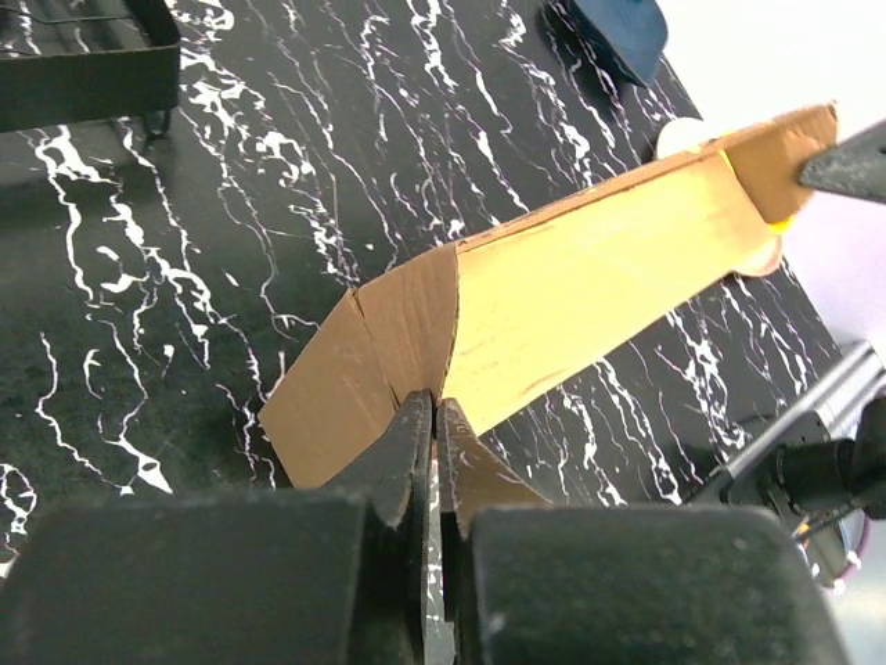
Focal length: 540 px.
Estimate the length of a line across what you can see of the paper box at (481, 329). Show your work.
Physical size ≈ 31.9 cm
Edge pixels: (268, 434), (797, 174)
Size in the image = √((797 − 268)² + (434 − 174)²) = 589 px
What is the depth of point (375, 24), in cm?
47.9
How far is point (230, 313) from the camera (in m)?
0.333
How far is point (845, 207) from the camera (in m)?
0.670
